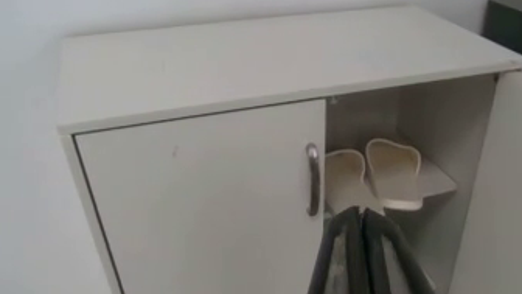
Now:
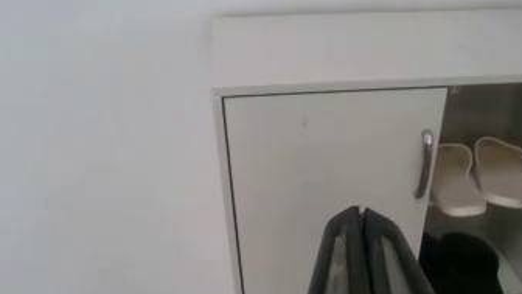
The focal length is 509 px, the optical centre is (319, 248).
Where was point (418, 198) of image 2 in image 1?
[312, 215]
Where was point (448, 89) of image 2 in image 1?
[326, 100]
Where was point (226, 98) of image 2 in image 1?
[77, 136]
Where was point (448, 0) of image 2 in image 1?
[320, 3]
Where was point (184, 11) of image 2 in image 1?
[27, 33]
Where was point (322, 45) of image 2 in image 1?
[187, 62]
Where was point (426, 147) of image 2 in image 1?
[312, 160]
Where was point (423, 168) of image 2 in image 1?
[312, 184]
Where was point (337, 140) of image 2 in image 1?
[215, 166]
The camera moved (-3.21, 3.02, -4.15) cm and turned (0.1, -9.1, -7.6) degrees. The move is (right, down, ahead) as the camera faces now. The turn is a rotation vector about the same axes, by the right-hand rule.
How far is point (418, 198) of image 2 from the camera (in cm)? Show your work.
Same point in image 1: (312, 215)
Lens distortion: small
With the camera's turn undone = (312, 215) rotated by (-0.1, 9.1, 7.6) degrees = (398, 220)
Disparity in y = 220 - 198 = 22 px
Pixels from centre = 220 - 248 = -28 px
Depth = (focal length * move down - pixels from centre * move ahead) / disparity = (509 * 3.02 - (-28) * (-4.15)) / 22 = (1537.18 - 116.2) / 22 = 1420.98 / 22 = 64.6 cm
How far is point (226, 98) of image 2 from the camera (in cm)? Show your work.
Same point in image 1: (77, 136)
Lens distortion: small
With the camera's turn undone = (77, 136) rotated by (-0.1, 9.1, 7.6) degrees = (185, 119)
Disparity in x = 185 - 226 = -41 px
Pixels from centre = 185 - 319 = -134 px
Depth = (focal length * move right - pixels from centre * move ahead) / disparity = (509 * (-3.21) - (-134) * (-4.15)) / (-41) = (-1633.89 - 556.1) / (-41) = -2189.99 / (-41) = 53.4 cm
